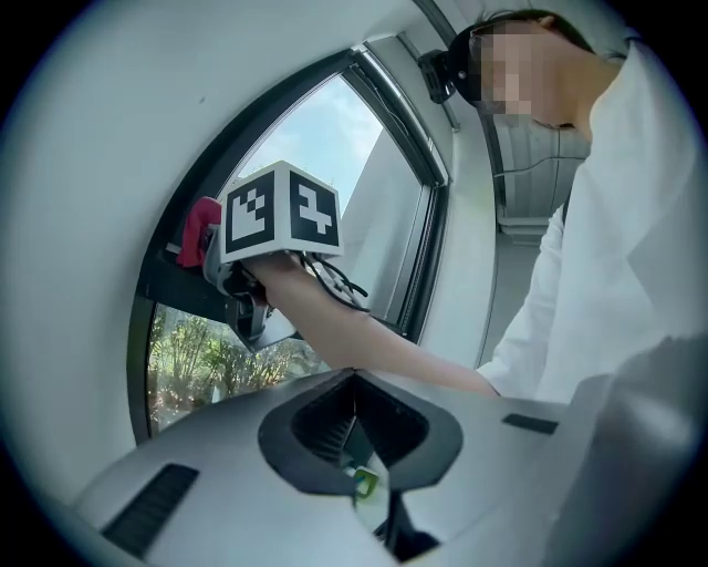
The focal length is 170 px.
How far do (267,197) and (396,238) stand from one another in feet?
2.448

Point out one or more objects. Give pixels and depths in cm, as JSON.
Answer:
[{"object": "cloth", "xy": [199, 229], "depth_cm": 15.8}]

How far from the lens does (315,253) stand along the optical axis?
0.399 feet

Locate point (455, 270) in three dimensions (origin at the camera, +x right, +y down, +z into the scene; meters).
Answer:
(0.419, -0.066, 0.611)

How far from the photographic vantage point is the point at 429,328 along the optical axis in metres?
0.609

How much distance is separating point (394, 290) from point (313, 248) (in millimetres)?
608

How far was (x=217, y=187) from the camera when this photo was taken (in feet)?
0.604

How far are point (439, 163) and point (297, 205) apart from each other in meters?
0.875

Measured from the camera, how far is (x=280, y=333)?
0.181m

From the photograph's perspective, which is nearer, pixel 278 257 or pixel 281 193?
pixel 281 193

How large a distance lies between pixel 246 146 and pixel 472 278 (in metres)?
0.749

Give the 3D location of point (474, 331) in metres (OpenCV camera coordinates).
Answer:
(0.422, 0.155, 0.491)

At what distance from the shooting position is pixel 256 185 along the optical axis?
9.7 centimetres

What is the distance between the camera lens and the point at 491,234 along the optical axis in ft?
1.764

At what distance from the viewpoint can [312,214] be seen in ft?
0.376

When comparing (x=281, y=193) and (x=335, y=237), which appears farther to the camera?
(x=335, y=237)

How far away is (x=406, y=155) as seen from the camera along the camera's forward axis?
63.6cm

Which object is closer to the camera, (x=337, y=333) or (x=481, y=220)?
(x=337, y=333)
